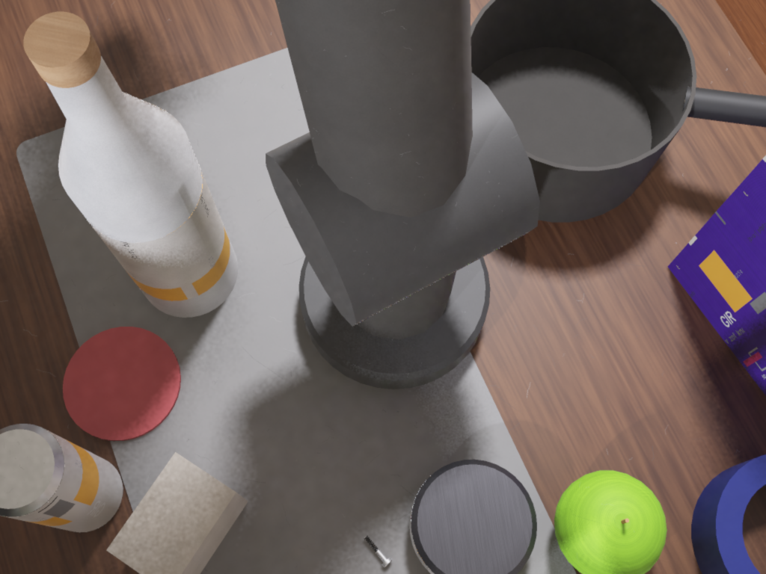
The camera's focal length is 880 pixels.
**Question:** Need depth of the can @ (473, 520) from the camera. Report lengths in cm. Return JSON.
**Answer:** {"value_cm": 58.8}

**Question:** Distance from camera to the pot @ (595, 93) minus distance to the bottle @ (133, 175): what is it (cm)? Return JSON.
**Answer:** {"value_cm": 26.0}

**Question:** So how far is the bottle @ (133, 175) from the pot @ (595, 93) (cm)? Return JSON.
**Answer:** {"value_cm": 41.9}

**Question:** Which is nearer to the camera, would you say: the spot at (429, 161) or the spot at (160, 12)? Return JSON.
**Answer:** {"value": "spot at (429, 161)"}

